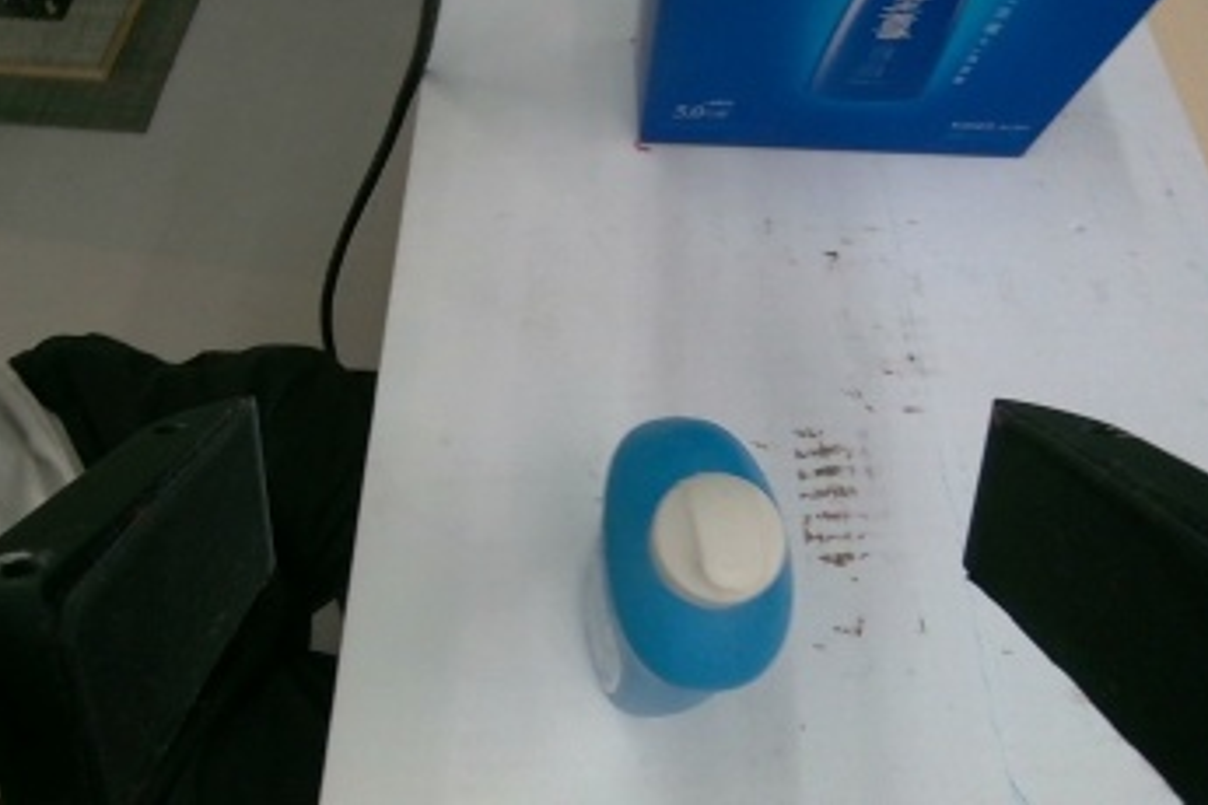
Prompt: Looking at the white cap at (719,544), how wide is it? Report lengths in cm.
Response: 3.2 centimeters.

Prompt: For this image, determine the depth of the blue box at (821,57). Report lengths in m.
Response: 0.415 meters.

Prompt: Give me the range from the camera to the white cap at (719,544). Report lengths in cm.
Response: 17.8 centimeters.

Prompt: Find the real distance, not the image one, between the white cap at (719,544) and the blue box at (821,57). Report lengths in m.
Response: 0.339 meters.

